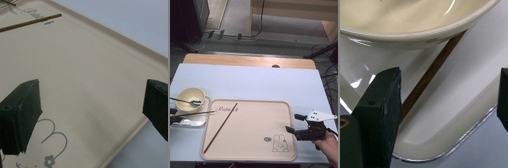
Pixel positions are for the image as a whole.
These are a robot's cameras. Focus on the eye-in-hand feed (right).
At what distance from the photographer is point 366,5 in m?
0.146

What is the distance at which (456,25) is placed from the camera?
86 millimetres

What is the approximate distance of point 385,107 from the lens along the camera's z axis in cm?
7.8

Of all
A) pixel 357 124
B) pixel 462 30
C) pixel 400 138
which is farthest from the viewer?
pixel 400 138

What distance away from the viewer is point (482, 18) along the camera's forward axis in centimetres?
15.9

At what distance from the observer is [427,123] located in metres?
0.147

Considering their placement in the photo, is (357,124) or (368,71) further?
(368,71)

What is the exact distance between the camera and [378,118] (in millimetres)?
73

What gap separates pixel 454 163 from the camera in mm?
144

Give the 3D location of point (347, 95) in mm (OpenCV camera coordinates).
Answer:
(-48, 7, 142)

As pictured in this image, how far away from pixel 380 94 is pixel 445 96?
0.074 metres

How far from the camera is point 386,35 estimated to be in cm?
8.4

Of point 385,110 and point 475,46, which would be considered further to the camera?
point 475,46

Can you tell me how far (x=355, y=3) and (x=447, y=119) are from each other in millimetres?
97

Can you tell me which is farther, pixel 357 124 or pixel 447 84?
pixel 447 84

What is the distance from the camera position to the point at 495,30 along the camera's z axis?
0.158 metres

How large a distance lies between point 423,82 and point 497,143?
6.4 cm

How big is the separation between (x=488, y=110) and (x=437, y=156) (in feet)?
0.146

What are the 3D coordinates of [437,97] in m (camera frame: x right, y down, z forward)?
(0.009, 0.009, 0.149)

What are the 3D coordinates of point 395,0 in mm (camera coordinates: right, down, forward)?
(-19, -56, 148)

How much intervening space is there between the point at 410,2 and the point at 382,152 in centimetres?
10.6

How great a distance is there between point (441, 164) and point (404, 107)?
44 millimetres

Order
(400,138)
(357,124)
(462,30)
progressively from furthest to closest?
(400,138) > (462,30) > (357,124)
